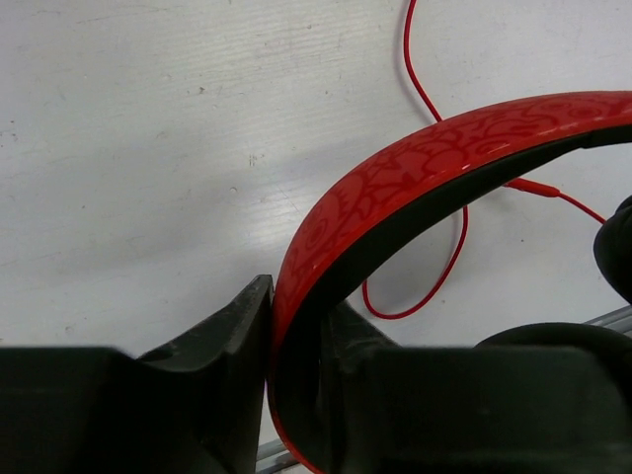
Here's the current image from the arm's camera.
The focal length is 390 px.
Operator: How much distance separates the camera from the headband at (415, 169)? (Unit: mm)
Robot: 93 millimetres
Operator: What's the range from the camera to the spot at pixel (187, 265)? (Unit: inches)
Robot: 9.0 inches
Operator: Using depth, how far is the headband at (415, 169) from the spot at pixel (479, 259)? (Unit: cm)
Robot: 22.1 centimetres
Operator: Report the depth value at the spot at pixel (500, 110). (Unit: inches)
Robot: 3.8 inches
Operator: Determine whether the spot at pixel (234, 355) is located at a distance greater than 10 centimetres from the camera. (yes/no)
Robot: no
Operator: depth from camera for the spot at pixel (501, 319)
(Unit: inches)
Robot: 12.3 inches
